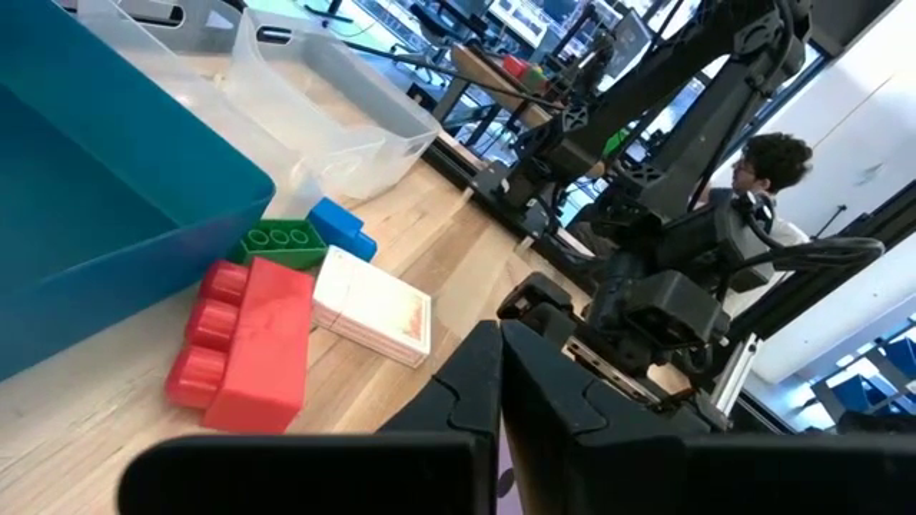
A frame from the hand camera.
If the only one of the small blue brick at 341,228 and the red brick at 252,341 left unmoved is the one nearest the lens, is the small blue brick at 341,228 left unmoved? no
If the camera had to face the red brick at 252,341 squarely, which way would it rotate, right or left? left
Would a gripper entering from the right border of the photo reach the blue tray at 99,200 sooner than one entering from the left border? no
